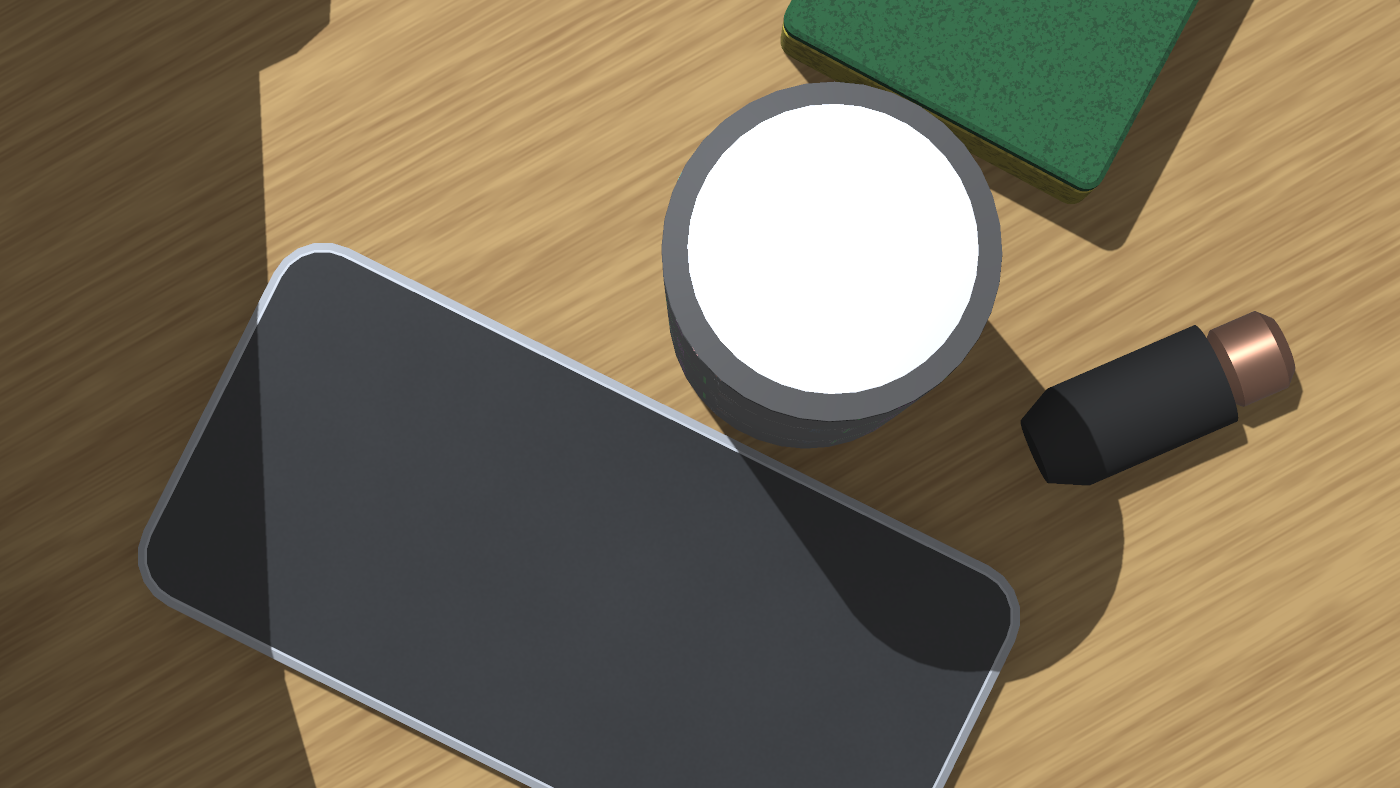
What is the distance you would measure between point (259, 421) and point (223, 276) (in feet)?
0.101

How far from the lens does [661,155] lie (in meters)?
0.656

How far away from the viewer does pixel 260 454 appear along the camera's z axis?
0.645m

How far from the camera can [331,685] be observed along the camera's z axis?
2.113 feet

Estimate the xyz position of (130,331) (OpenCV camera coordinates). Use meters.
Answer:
(-0.111, -0.012, 0.654)

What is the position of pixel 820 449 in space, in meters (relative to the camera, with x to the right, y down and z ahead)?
(0.023, 0.011, 0.653)

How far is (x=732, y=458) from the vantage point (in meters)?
0.645

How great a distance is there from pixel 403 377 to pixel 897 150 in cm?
15.6

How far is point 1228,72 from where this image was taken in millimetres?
657

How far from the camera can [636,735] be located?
0.642m

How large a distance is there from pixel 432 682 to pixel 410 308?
0.072 metres

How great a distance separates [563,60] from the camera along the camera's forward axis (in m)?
0.657

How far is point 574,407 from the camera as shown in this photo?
25.40 inches

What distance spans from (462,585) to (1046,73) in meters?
0.147
